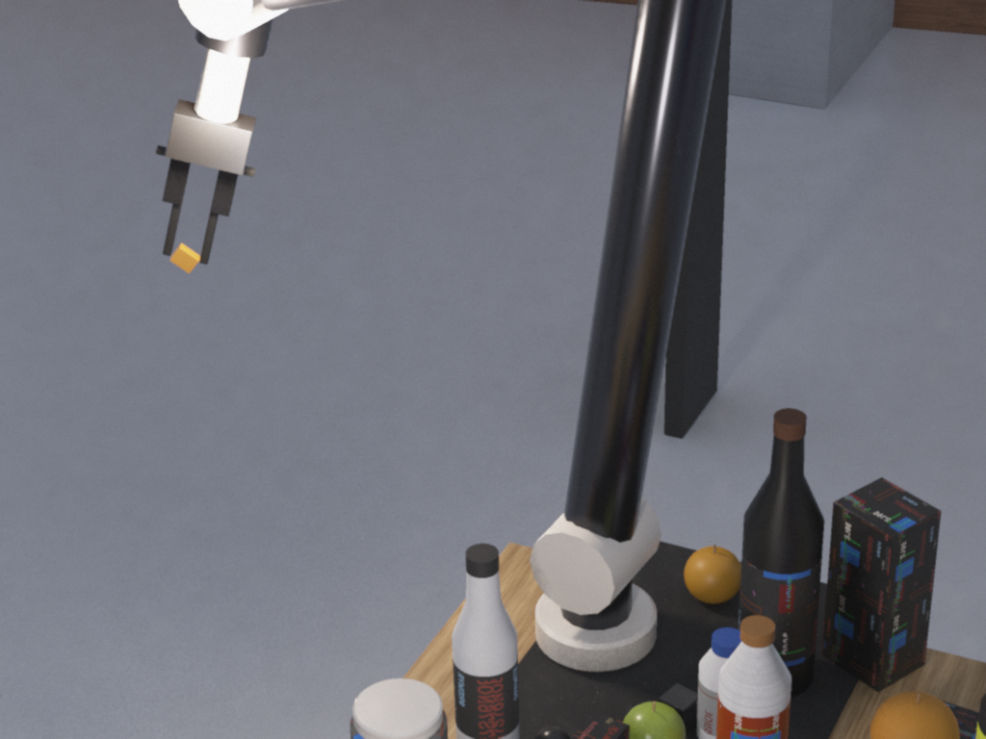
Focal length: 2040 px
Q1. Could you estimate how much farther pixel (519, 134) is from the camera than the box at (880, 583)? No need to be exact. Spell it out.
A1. Two hundred seventy-two centimetres

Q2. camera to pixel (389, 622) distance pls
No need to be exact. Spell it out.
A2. Three hundred ten centimetres

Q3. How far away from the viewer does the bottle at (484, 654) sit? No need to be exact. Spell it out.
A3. One hundred eighty-four centimetres

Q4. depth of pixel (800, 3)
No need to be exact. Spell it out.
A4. Four hundred sixty-five centimetres

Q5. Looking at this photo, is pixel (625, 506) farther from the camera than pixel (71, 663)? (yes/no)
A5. No

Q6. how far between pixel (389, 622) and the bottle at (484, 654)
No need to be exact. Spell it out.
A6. One hundred twenty-eight centimetres

